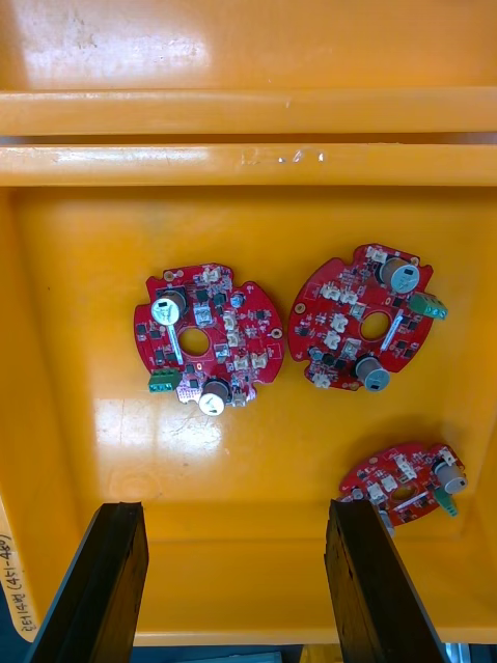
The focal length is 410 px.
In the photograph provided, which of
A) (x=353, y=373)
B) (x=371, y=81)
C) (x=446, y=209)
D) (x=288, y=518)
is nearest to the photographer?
(x=371, y=81)

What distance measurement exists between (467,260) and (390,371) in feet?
0.264

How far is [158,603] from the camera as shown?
0.291 m

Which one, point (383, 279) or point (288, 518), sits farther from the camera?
point (288, 518)

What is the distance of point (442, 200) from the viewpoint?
0.224m

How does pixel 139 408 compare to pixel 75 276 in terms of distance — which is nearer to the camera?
pixel 75 276

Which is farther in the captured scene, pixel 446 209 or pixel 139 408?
pixel 139 408

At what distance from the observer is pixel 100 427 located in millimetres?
280

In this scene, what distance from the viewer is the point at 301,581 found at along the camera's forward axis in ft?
0.994

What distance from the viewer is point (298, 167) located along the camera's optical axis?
15.6cm

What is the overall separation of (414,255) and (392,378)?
0.271ft

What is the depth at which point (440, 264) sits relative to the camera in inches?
9.40

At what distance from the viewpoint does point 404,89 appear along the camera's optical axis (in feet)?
0.478

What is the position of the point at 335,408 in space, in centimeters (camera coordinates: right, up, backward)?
(5.9, -5.2, -27.8)

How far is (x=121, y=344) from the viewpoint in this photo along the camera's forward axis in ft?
0.835

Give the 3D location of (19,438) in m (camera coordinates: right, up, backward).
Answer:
(-0.135, -0.063, -0.237)

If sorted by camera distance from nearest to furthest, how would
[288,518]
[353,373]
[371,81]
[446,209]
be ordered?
[371,81], [446,209], [353,373], [288,518]

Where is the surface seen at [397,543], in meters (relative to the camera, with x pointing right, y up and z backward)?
(0.118, -0.167, -0.325)

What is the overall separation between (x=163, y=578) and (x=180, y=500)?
0.192ft

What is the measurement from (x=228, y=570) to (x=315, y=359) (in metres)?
0.186

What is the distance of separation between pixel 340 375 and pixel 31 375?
19.2cm

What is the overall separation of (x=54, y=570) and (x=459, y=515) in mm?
300

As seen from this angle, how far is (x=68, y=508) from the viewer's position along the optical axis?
0.973 ft
